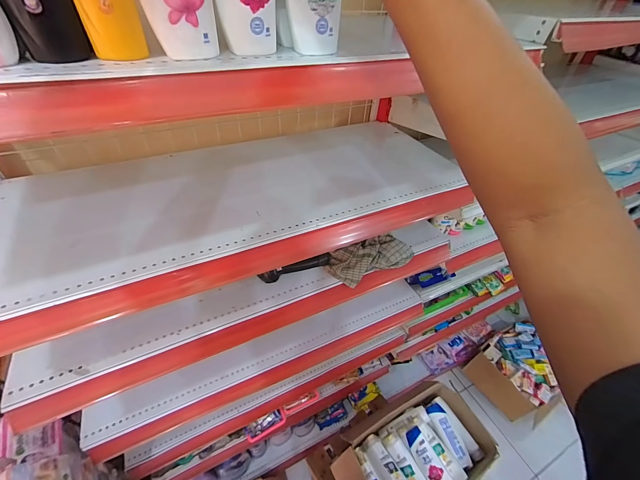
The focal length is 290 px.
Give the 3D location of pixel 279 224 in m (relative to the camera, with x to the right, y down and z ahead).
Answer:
(-0.066, -0.025, 0.479)

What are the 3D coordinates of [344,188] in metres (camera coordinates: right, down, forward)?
(0.049, -0.101, 0.578)

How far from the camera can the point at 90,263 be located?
39.9 centimetres

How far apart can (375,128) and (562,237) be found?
2.206ft

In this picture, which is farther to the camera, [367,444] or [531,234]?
[367,444]

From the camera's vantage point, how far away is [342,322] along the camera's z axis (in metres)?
0.824

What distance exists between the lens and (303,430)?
123.7 centimetres

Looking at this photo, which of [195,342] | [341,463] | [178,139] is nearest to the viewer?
[195,342]

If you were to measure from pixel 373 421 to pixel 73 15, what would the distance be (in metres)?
1.160

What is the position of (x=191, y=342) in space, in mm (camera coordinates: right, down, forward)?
(-232, 185, 533)

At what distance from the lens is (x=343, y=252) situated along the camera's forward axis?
25.00 inches

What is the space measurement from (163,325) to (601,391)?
0.572 metres

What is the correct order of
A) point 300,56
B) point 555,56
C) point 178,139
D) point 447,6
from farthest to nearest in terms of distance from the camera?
point 555,56 → point 178,139 → point 300,56 → point 447,6

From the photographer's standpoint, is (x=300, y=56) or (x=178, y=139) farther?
(x=178, y=139)

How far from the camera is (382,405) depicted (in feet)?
3.547

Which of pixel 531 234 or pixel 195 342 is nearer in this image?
pixel 531 234

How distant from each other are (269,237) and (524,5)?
98.0cm

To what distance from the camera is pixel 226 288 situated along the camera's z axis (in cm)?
58.7

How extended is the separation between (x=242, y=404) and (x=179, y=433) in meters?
0.171

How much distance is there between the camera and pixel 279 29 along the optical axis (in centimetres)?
33.6

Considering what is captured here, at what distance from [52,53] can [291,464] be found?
1491mm

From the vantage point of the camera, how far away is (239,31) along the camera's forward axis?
11.45 inches

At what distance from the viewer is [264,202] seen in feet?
1.704
